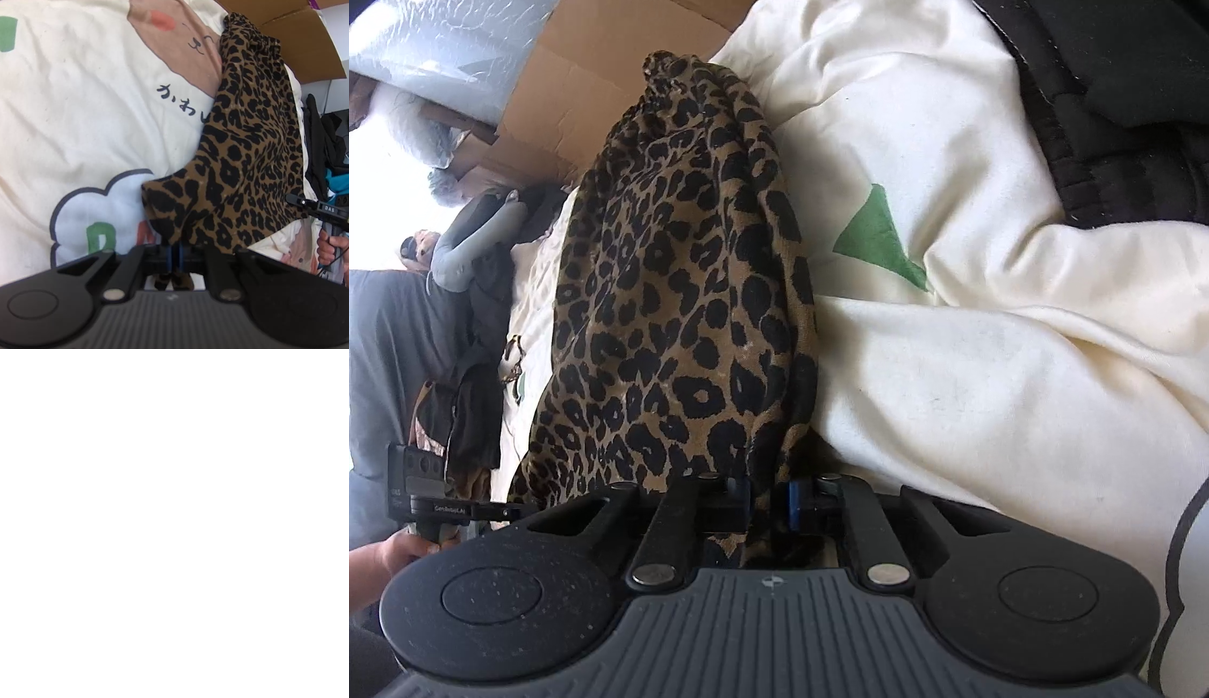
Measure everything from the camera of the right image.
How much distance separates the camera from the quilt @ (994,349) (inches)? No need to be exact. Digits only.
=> 4
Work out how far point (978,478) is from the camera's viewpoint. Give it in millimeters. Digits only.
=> 96
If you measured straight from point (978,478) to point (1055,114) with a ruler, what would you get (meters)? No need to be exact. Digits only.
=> 0.12
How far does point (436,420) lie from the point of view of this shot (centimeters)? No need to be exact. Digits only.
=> 54
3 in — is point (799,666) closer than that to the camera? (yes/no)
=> yes
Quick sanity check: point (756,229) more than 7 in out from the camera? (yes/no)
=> no
